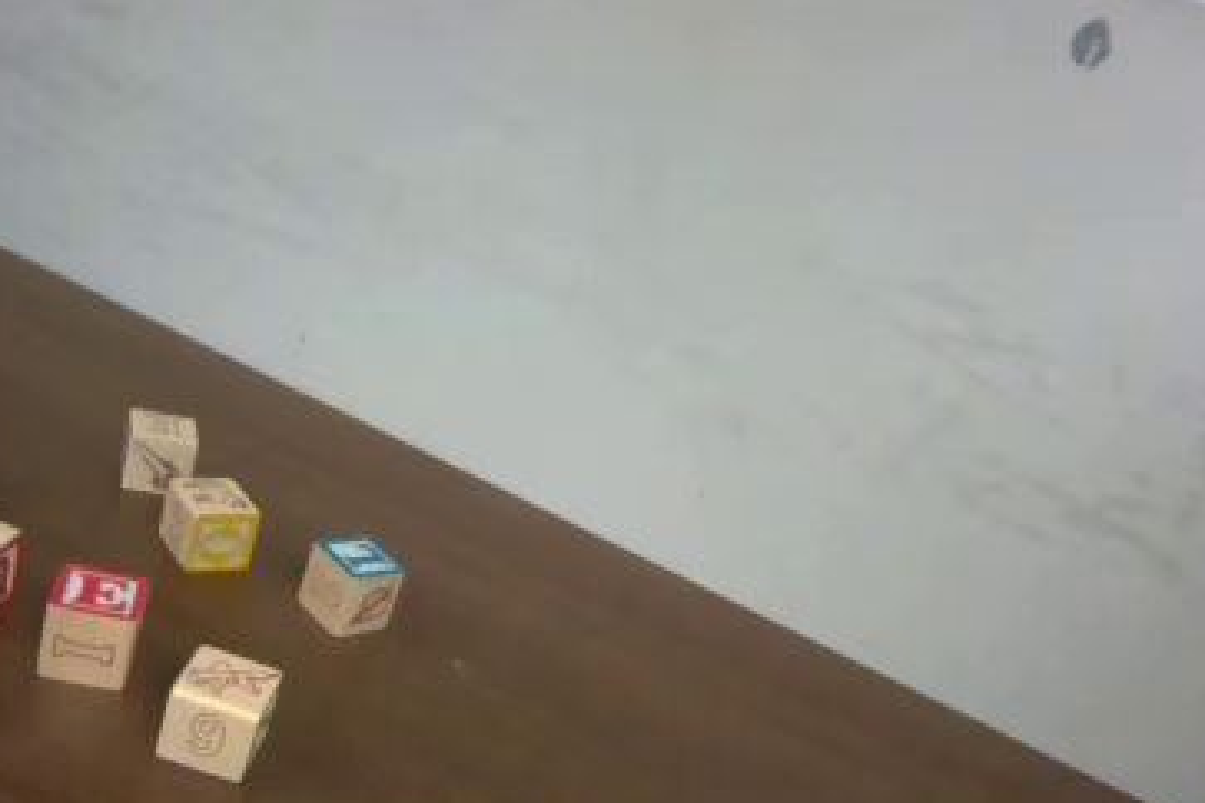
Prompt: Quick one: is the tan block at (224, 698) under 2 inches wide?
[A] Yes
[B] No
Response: A

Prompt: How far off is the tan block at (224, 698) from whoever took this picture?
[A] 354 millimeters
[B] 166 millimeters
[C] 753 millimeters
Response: A

